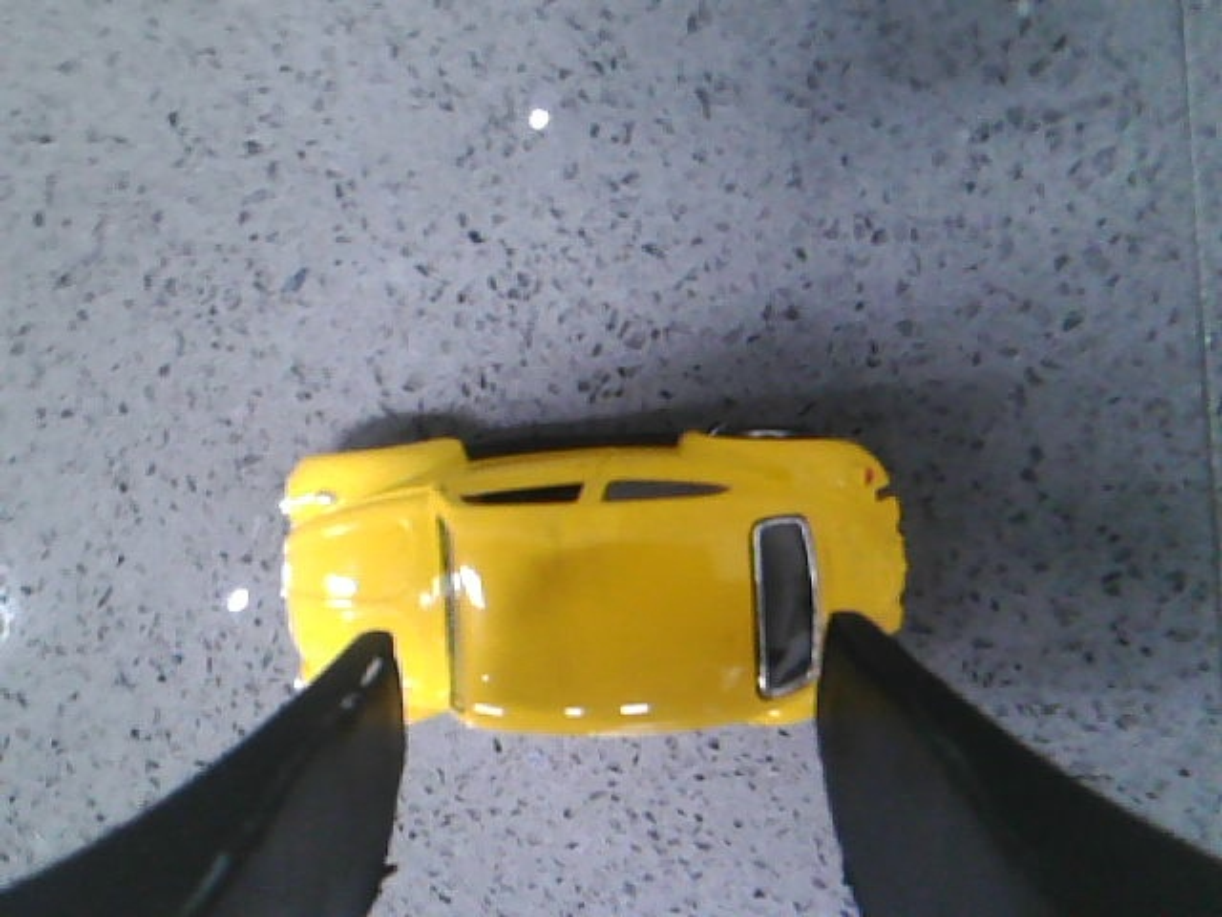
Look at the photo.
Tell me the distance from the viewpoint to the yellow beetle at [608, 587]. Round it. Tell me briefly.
14cm.

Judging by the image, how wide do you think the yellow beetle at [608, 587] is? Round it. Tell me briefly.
Probably around 4cm.

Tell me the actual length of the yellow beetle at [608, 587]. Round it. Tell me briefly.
It's 10cm long.

